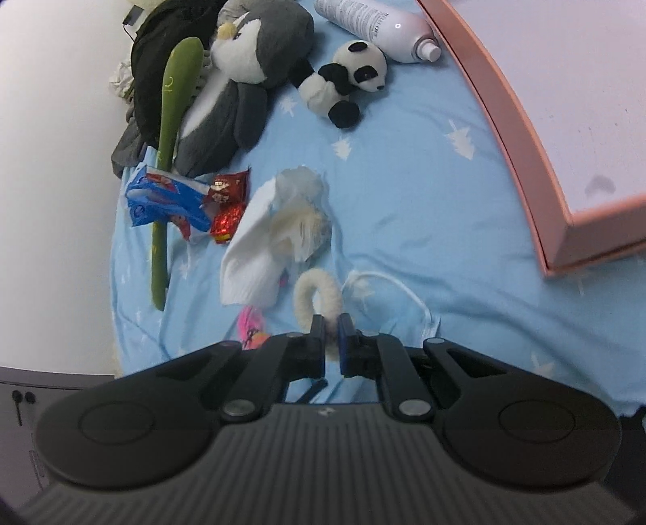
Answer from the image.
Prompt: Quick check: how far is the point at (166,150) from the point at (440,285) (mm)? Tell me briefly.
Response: The point at (166,150) and the point at (440,285) are 392 mm apart.

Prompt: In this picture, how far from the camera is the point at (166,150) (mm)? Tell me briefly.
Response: The z-distance from the camera to the point at (166,150) is 369 mm.

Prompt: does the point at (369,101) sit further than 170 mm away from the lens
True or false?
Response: True.

